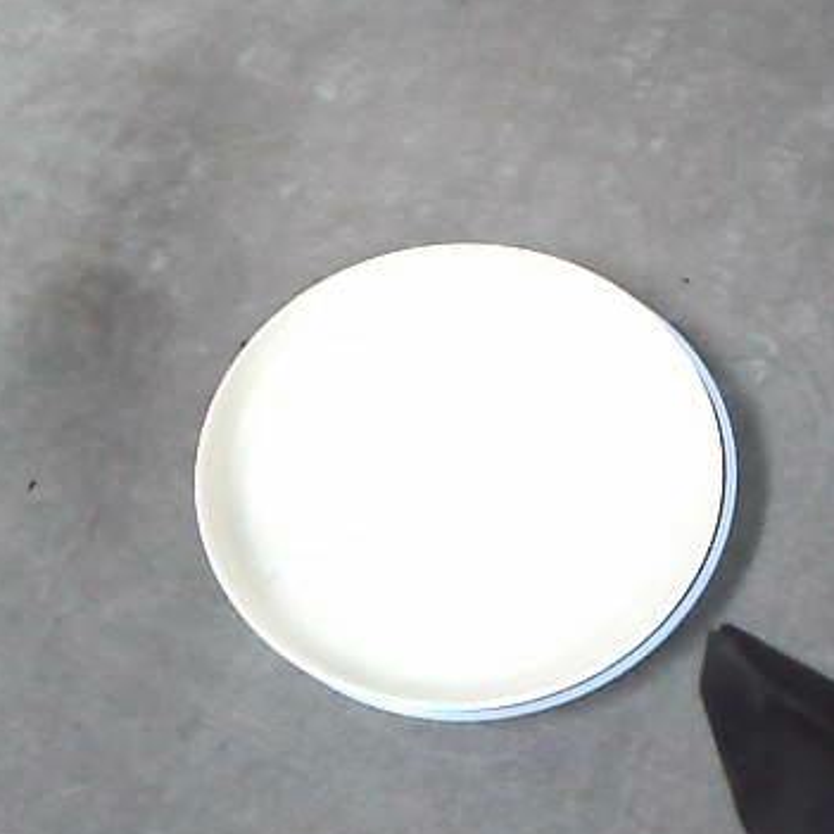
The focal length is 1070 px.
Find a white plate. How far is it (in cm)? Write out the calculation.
Pixel: (455, 469)
Endpoints: (196, 482), (737, 482)
Size in the image = 737 - 196 = 541 px
Actual size: about 21.5 cm
Depth = focal length * actual size / size in the image = 1070 * 21.5 / 541 = 42.5 cm
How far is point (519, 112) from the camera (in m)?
0.54
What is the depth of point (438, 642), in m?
0.41
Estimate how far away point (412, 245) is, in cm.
51.7
